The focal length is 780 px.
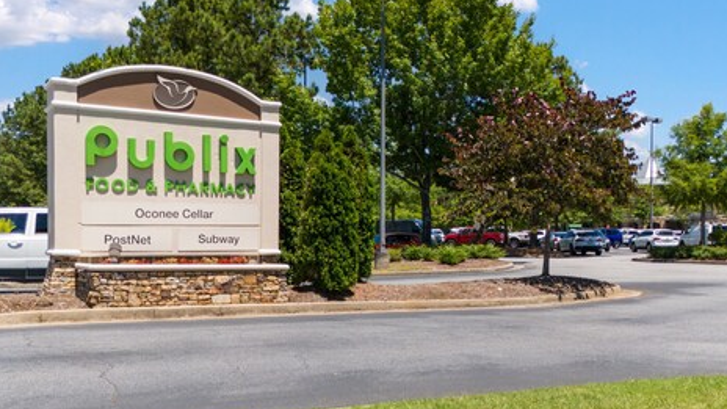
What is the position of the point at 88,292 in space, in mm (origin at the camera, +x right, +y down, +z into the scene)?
(-4689, 1492, 13487)

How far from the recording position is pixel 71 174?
13.8 m

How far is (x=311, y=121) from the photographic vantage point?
33389 millimetres

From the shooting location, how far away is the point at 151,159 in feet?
47.5

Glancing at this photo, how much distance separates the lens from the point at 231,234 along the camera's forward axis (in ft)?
49.6

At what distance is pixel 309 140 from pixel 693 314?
868 inches

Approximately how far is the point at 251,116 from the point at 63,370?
787 cm

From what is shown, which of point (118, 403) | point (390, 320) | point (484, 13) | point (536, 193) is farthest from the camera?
point (484, 13)

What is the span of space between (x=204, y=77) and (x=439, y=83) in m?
19.1

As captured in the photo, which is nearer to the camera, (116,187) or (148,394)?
(148,394)

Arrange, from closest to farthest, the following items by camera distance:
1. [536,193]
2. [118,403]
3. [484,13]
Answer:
[118,403] < [536,193] < [484,13]

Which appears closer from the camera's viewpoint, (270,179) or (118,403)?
(118,403)

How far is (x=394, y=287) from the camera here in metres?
17.0

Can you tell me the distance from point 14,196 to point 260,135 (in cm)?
3766

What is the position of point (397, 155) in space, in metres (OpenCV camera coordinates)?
(1.58, -2.27, 36.16)

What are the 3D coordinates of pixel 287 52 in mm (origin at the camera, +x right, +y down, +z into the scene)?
(-3496, -7008, 35752)

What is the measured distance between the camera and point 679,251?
119ft

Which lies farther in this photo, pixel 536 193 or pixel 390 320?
pixel 536 193

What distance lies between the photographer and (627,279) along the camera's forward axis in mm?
23606

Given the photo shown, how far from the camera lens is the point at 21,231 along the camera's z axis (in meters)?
17.0

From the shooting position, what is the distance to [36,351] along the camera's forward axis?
9683 millimetres

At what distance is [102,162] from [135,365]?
619cm

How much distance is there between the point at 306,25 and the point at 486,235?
18.7 metres
